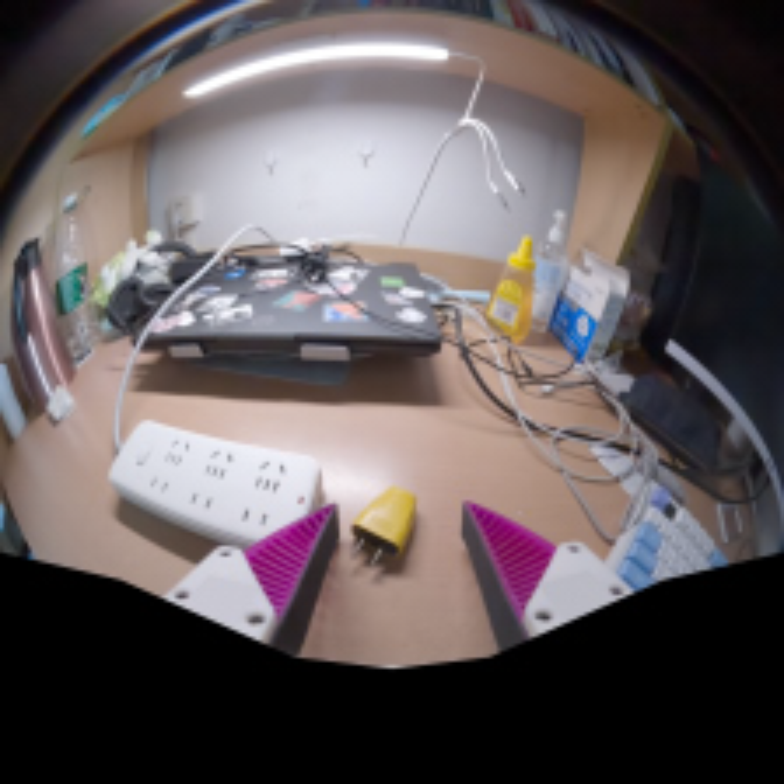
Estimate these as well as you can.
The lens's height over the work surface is 19.6 cm.
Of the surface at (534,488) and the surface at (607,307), the surface at (534,488) is lower.
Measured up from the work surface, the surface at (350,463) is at 0.0 cm.
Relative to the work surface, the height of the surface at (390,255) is 6.3 cm.
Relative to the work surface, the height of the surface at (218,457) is 3.1 cm.
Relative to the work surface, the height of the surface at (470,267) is 5.6 cm.
